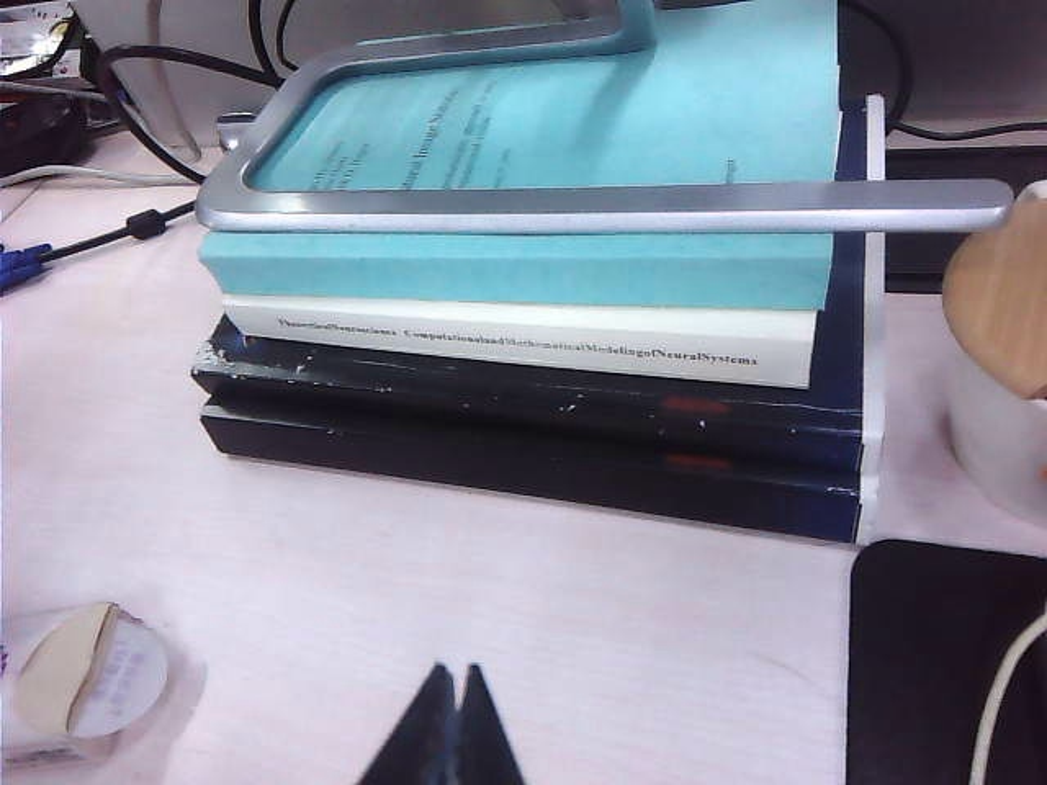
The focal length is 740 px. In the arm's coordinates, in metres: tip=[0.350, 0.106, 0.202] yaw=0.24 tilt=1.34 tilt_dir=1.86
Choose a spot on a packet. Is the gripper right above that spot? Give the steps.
Packet: at (74, 677)
Going straight down, the gripper lands: below the picture
Error right in the picture ≈ -0.194 m
Error up in the picture ≈ 0.073 m
Picture right, in the arm's axes = (cos(yaw), sin(yaw)) = (cos(0.24), sin(0.24)) = (0.971, 0.238)
Picture up, in the arm's axes = (-sin(yaw), cos(yaw)) = (-0.238, 0.971)
Move = error right · picture right + error up · picture up = -0.194 · (0.971, 0.238) + 0.073 · (-0.238, 0.971) = (-0.206, 0.025) m
Target = tip + move = (0.350, 0.106) + (-0.206, 0.025) = (0.144, 0.131) m
Distance to move = √((-0.206)² + 0.025²) = 0.208 m
Lined up (within 0.02 m)? 0.208 ≥ 0.02, so no
